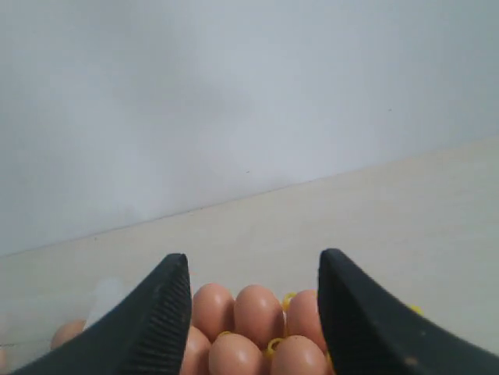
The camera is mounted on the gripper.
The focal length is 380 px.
To be in line with the smooth brown egg at (235, 355), the fingertips should slide 1 centimeter left.
The TCP, moving up or down in the tool frame to center on the smooth brown egg at (235, 355), needs to go 15 centimeters down.
Depth-wise, along the approach, the smooth brown egg at (235, 355) lies in front of the fingers by 12 centimeters.
